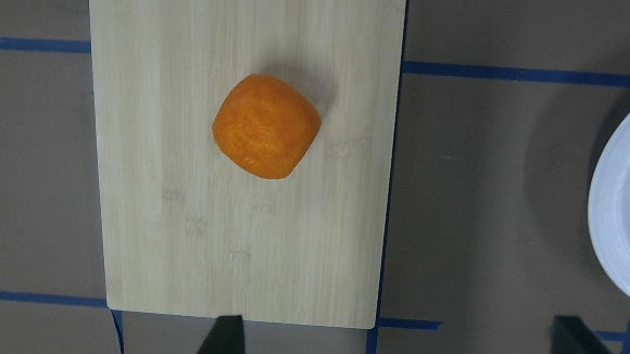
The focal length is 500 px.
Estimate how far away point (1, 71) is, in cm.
37.5
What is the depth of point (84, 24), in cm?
36.1
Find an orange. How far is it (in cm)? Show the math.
Pixel: (265, 125)
Endpoints: (225, 98), (304, 154)
Apparent size = sqrt((304 - 225)^2 + (154 - 98)^2) = 97 px
Actual size ≈ 6.3 cm
Depth = focal length * actual size / apparent size = 500 * 6.3 / 97 = 32.5 cm
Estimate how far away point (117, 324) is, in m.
0.450
